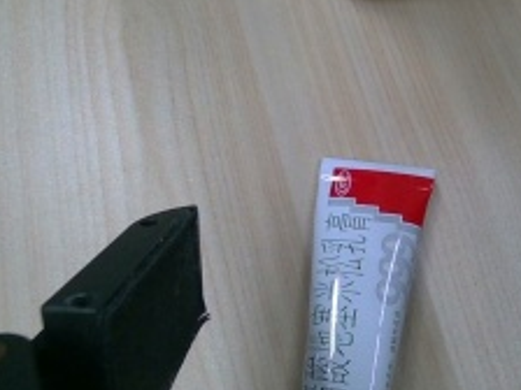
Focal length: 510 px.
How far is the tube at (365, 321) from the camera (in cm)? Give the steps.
Actual size ≈ 2.4 cm
Endpoints: (309, 315), (404, 326)
Size in pixels = √((404 - 309)² + (326 - 315)²) = 96 px
Depth = focal length × actual size / size in pixels = 510 × 2.4 / 96 = 12.8 cm
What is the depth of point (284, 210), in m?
0.152
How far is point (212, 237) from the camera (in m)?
0.149
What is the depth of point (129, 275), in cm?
7.1
